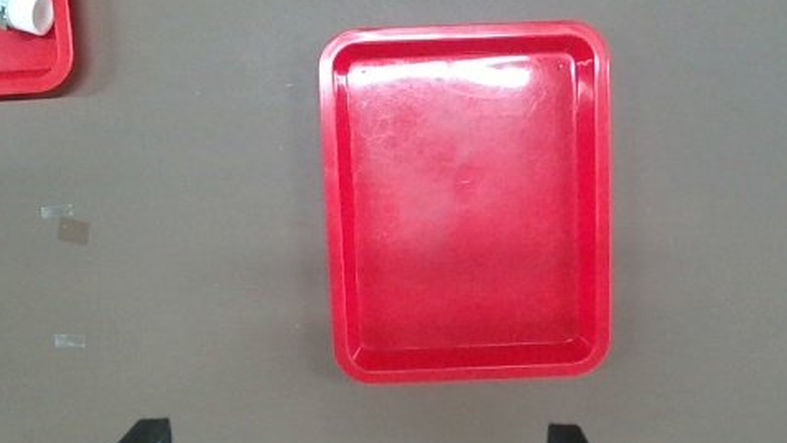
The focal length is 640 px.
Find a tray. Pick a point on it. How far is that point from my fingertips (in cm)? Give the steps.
Where the fingertips would meet: at (365, 437), depth ≈ 16.4 cm
Tray: at (468, 205), depth ≈ 62.0 cm
Forward = object depth - fingertip depth = 62.0 - 16.4 = 45.6 cm
Right of the fingertips ≈ 7.0 cm
Down from the fingertips ≈ -6.0 cm
Straight-line distance = √(forward² + right² + down²) = √(45.6² + 7.0² + (-6.0)²) = 46.5 cm
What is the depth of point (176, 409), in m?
0.646
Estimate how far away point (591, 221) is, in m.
0.603
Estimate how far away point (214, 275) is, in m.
0.630
